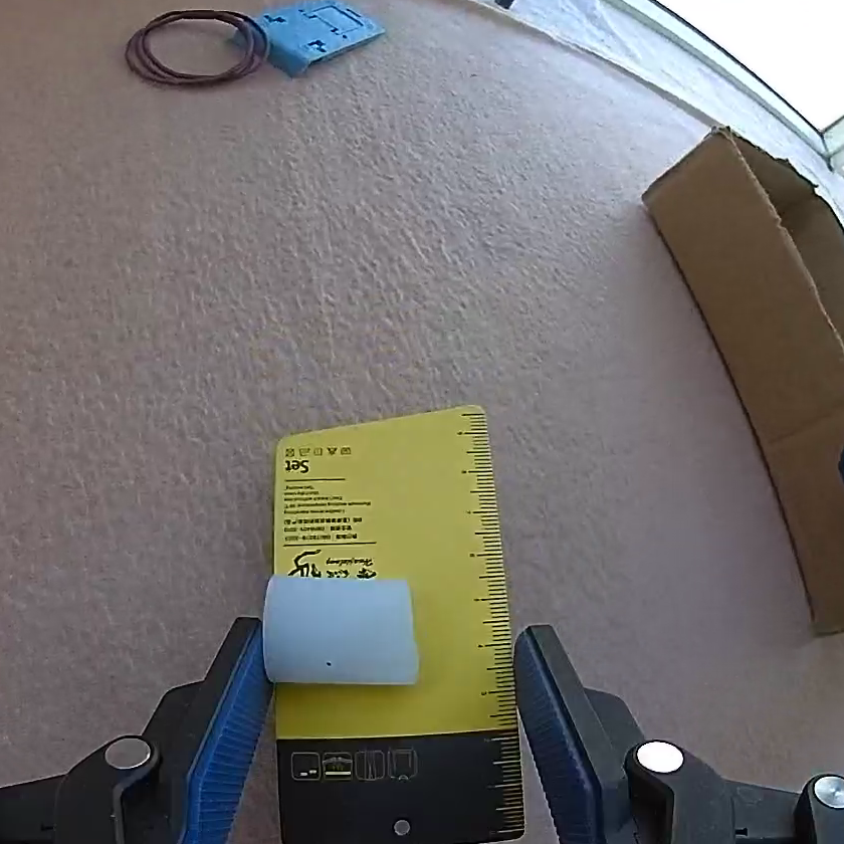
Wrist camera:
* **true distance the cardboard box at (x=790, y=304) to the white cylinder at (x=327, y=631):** 25.1 cm
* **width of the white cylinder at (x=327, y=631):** 2.0 cm
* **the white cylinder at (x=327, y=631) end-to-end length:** 2.9 cm
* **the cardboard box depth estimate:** 23.3 cm
